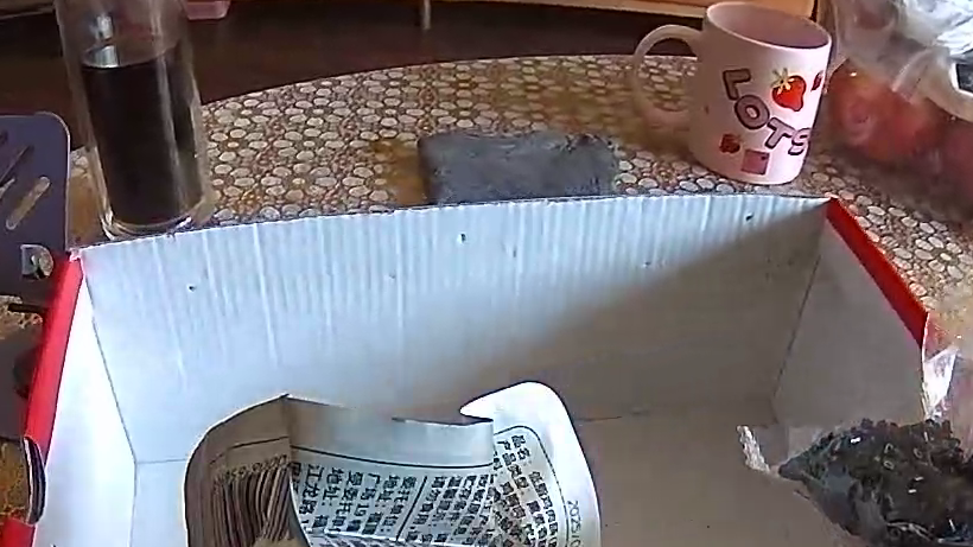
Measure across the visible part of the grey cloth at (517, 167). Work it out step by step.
Physical size ≈ 11.4 cm
Opposite edges: (421, 167), (616, 167)
Apparent size = 616 - 421 = 195 px
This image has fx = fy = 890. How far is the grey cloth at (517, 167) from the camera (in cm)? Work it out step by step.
Distance = focal length * physical size / apparent size = 890 * 11.4 / 195 = 52.0 cm
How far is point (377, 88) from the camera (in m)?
0.595
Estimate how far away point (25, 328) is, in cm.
40.9
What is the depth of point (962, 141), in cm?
46.3
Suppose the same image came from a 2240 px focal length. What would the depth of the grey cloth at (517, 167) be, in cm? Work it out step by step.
Distance = focal length * physical size / apparent size = 2240 * 11.4 / 195 = 131.0 cm
